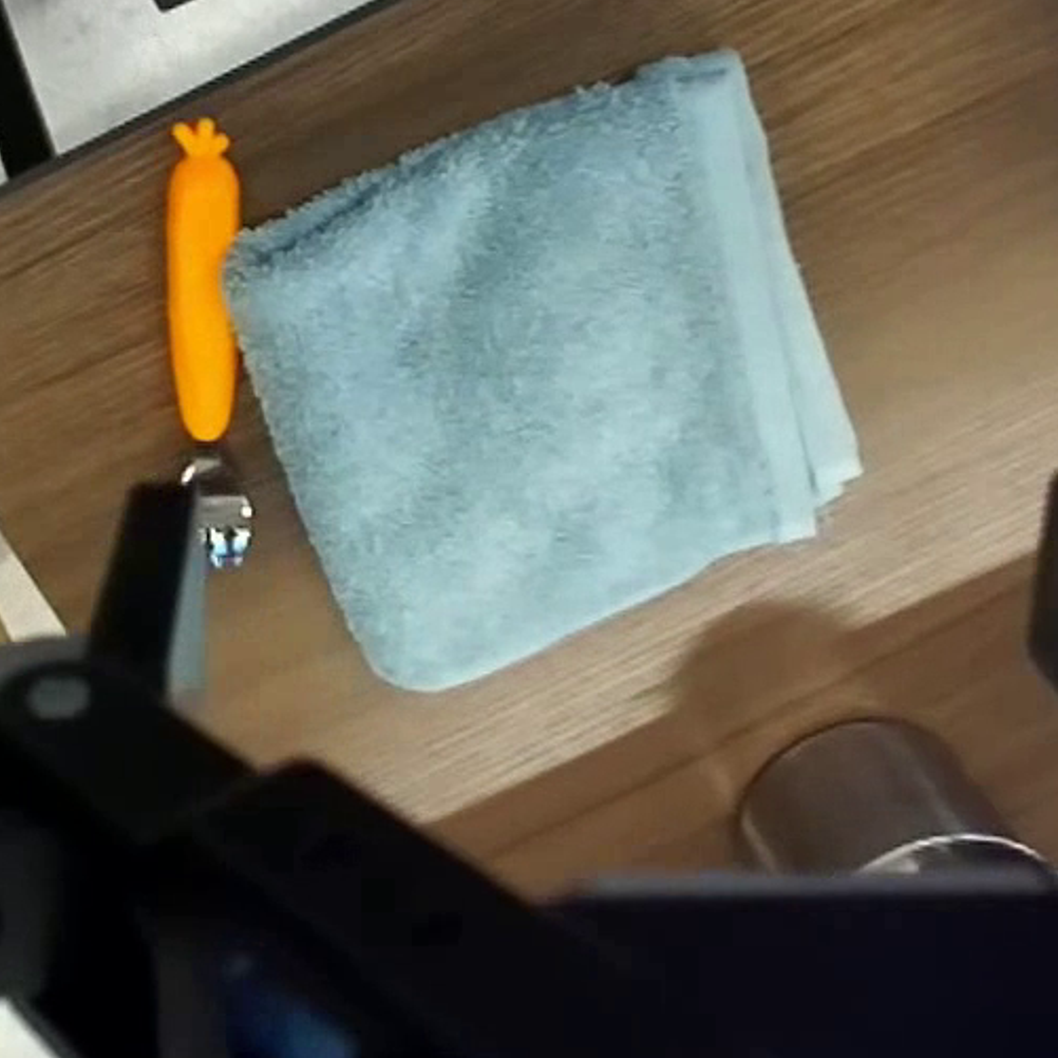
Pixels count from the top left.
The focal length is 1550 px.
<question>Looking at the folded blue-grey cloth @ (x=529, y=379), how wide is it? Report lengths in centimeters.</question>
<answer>about 16.4 centimeters</answer>
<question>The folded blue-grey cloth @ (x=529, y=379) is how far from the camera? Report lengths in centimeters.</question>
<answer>about 45.4 centimeters</answer>
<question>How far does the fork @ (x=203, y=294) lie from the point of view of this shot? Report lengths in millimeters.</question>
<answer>about 438 millimeters</answer>
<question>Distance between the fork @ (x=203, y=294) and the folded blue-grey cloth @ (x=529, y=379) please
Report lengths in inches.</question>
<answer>about 3.9 inches</answer>
